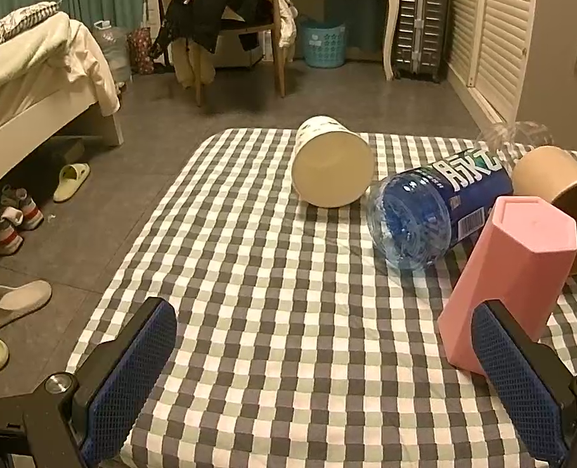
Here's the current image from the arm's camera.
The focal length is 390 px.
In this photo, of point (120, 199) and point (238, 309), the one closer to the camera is point (238, 309).
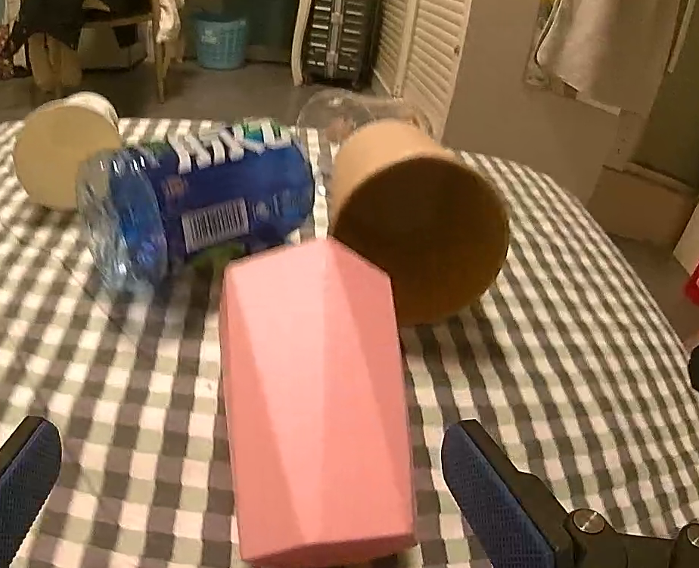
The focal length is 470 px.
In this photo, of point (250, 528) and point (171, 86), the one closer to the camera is point (250, 528).
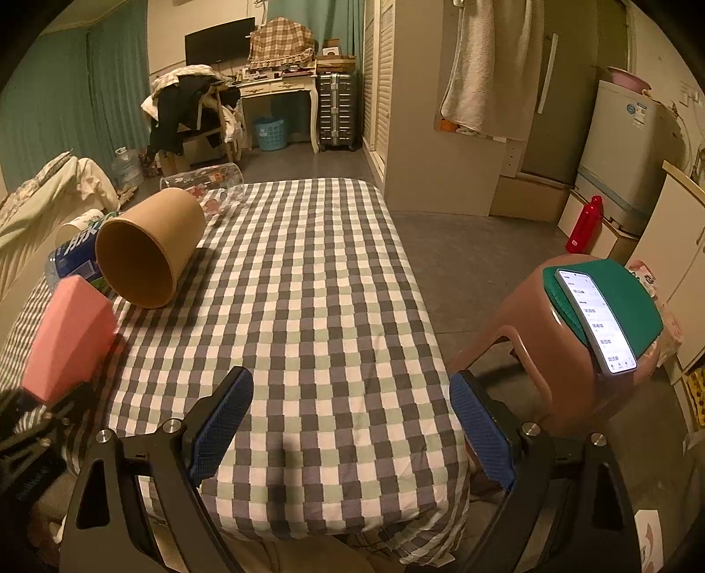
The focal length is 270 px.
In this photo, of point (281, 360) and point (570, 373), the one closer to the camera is point (281, 360).
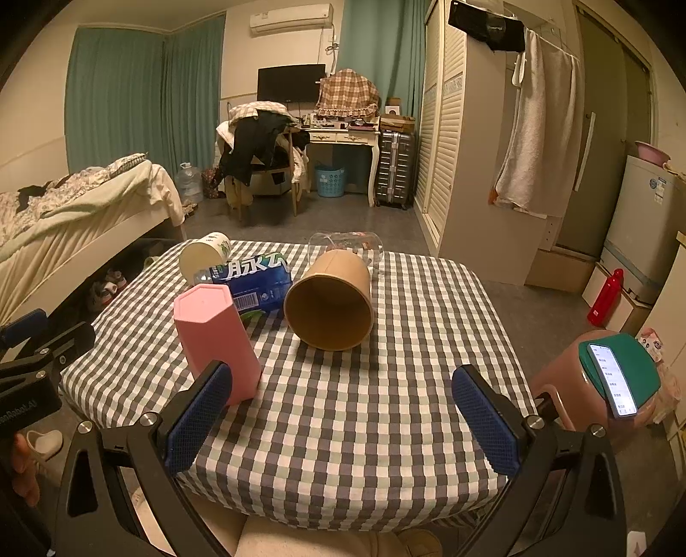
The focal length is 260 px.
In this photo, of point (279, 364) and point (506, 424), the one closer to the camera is point (506, 424).
